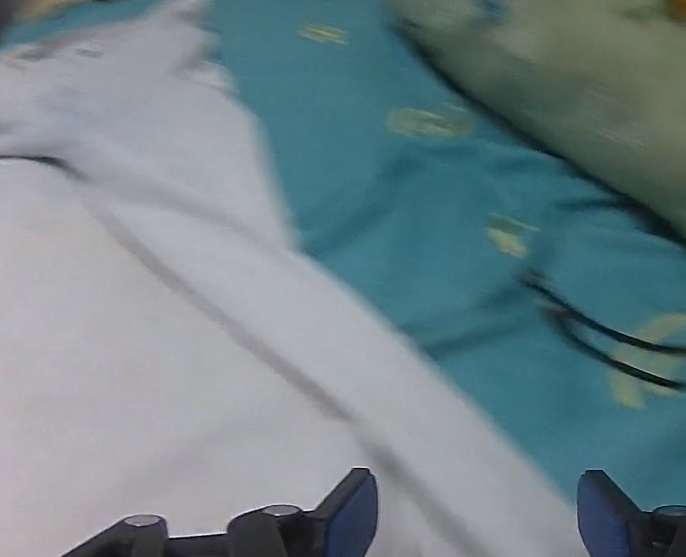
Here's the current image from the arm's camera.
Question: Distance of the spot at pixel x=86, y=364 from the lens, in cm? Leave out the unit.
Answer: 27

Question: Say how much deeper the spot at pixel x=199, y=3 sits than the spot at pixel x=127, y=232. Give it in cm. Leave out the unit.
Answer: 24

Question: Any idea how far the spot at pixel x=199, y=3 is from the spot at pixel x=127, y=232, in cm? Leave out the unit.
Answer: 34

Question: Judging from the image, how far is the spot at pixel x=309, y=453 from the spot at pixel x=214, y=276, in cm? Leave out the unit.
Answer: 11

Question: Give the depth of the spot at pixel x=388, y=478 relative to the camera. Give it in cm. Leave out the unit.
Answer: 23

